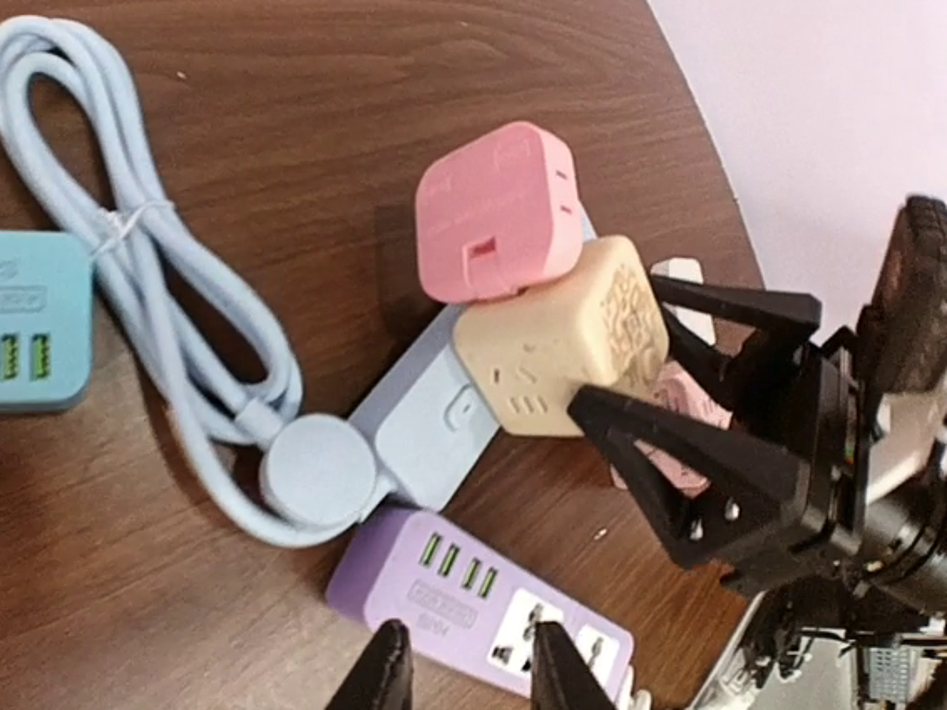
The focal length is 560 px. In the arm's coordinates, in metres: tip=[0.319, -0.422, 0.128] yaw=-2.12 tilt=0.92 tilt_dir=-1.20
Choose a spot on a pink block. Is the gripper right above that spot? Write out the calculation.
Pink block: pixel (497, 206)
Going straight down, the gripper lands at: (263, 567)
Error right in the picture ≈ 0.046 m
Error up in the picture ≈ 0.123 m
Picture right, in the arm's axes = (cos(yaw), sin(yaw)) = (cos(-2.12), sin(-2.12)) = (-0.522, -0.853)
Picture up, in the arm's axes = (-sin(yaw), cos(yaw)) = (0.853, -0.522)
Move = error right × picture right + error up × picture up = 0.046 × (-0.522, -0.853) + 0.123 × (0.853, -0.522) = (0.081, -0.103) m
New position = tip + move = (0.319, -0.422) + (0.081, -0.103) = (0.400, -0.525) m
Length of the move = √(0.081² + (-0.103)²) = 0.131 m
Lined up (within 0.02 m)? 0.131 ≥ 0.02, so no
